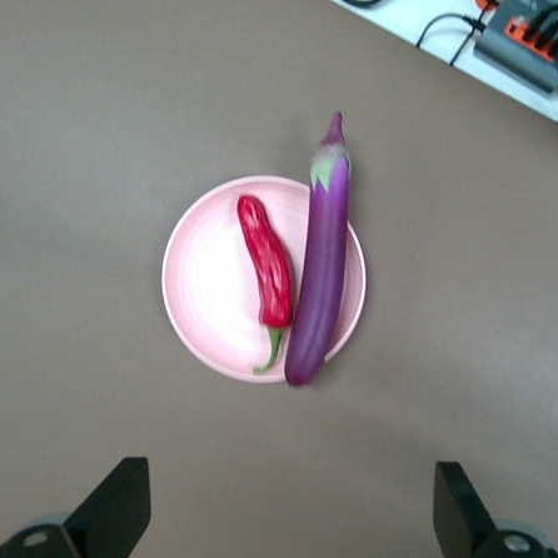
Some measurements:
<question>Can I get the width of the eggplant? Use meters.</question>
<answer>around 0.038 meters</answer>
<question>What's the camera depth reading for the pepper located at (x=267, y=249)? Use meters.</question>
<answer>around 0.459 meters</answer>
<question>Give me the longest visible dimension of the eggplant. Use meters.</question>
<answer>around 0.263 meters</answer>
<question>Find the depth of the eggplant. Use meters.</question>
<answer>around 0.442 meters</answer>
